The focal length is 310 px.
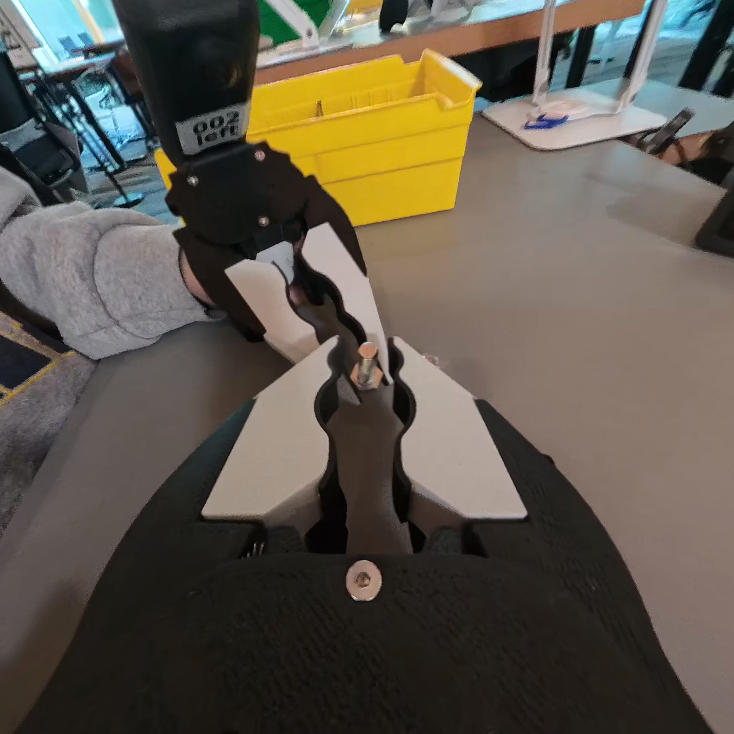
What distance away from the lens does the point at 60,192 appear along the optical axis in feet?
7.015

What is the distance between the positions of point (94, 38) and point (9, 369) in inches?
271.59

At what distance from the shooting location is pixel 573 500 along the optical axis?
66 mm

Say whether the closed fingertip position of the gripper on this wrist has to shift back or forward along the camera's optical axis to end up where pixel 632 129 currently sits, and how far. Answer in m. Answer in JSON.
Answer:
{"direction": "forward", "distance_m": 0.235}

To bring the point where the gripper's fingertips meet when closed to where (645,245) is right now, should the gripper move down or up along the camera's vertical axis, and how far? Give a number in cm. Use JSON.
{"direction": "up", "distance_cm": 8.7}

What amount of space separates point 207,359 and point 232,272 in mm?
108

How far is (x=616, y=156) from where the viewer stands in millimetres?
358

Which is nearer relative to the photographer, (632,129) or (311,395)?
(311,395)

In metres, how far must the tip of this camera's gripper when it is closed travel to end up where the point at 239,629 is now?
0.121

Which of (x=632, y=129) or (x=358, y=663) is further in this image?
(x=632, y=129)

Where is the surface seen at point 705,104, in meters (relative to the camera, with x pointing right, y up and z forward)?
(0.454, 0.352, 0.412)

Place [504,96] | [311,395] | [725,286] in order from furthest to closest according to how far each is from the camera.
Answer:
[504,96] → [725,286] → [311,395]

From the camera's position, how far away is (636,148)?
37.4 cm

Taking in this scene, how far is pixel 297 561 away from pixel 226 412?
0.179 meters

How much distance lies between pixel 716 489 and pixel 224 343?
31.0 cm

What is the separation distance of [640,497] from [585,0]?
708 mm

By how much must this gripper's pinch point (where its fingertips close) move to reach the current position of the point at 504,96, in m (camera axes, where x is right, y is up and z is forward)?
(0.274, 0.525, 0.460)

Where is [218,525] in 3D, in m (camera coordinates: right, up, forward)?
(-0.030, -0.032, 0.063)

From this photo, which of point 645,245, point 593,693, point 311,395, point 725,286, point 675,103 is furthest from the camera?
point 675,103

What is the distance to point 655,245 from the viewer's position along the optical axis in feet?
0.827

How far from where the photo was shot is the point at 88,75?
350.1cm

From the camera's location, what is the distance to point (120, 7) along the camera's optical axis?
9.3 cm

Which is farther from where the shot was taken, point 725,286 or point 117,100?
point 117,100

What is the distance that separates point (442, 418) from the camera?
0.088 metres

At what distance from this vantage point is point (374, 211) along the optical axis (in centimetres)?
32.9

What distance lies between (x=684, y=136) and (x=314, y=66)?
50.1 cm

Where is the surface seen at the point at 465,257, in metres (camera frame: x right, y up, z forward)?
(0.090, 0.100, 0.281)
